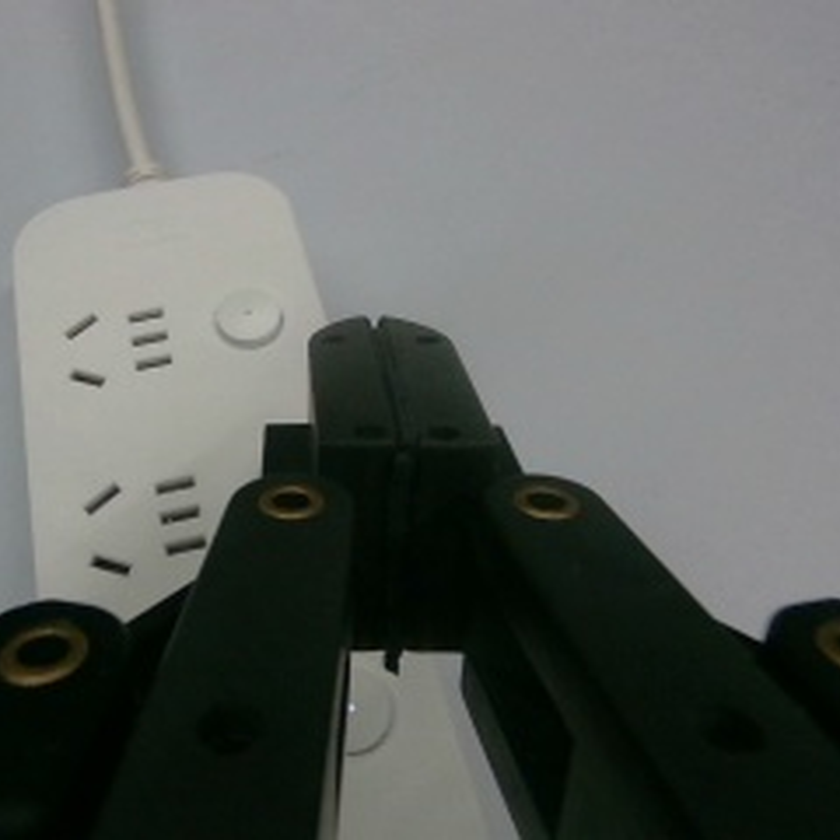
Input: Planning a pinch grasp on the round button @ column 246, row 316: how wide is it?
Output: 14 millimetres
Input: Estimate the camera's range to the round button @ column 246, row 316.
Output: 166 millimetres
